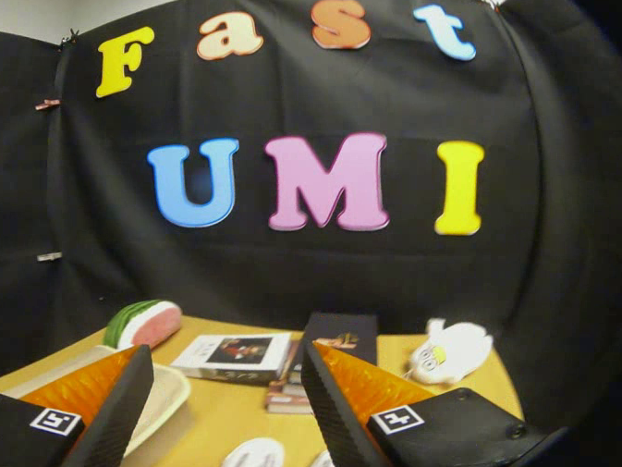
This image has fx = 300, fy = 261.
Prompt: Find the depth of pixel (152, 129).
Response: Roughly 89.9 centimeters

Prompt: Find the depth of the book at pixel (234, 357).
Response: Roughly 60.1 centimeters

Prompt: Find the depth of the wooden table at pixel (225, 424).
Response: Roughly 44.3 centimeters

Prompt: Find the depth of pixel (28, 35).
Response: Roughly 63.9 centimeters

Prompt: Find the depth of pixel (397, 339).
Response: Roughly 80.2 centimeters

